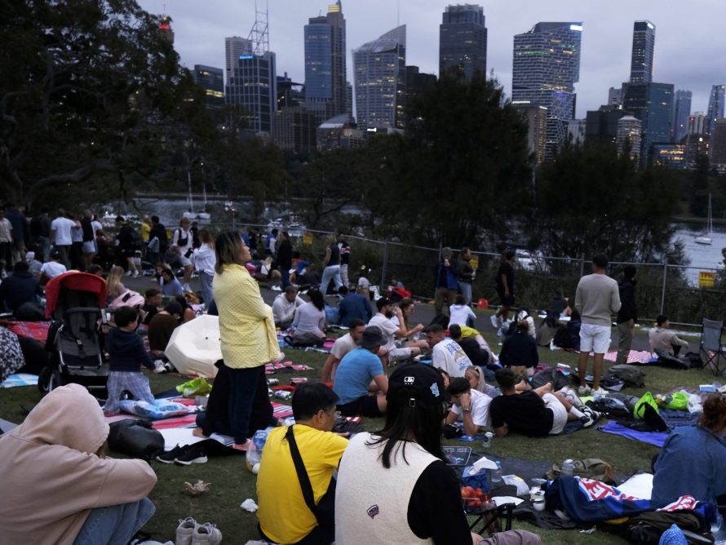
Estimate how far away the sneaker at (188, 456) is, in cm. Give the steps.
Edge pixels: (173, 460), (207, 455)
Real span parallel to the image plane: about 28.8 cm
Apparent span = sqrt((207 - 173)^2 + (460 - 455)^2) = 34 px
Focal length: about 690 px
Depth = focal length * real span / apparent span = 690 * 28.8 / 34 = 584.5 cm
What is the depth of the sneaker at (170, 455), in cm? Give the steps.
Edge pixels: (156, 460), (188, 444)
Real span parallel to the image plane: about 30.2 cm
Apparent span = sqrt((188 - 156)^2 + (460 - 444)^2) = 36 px
Depth = focal length * real span / apparent span = 690 * 30.2 / 36 = 578.8 cm
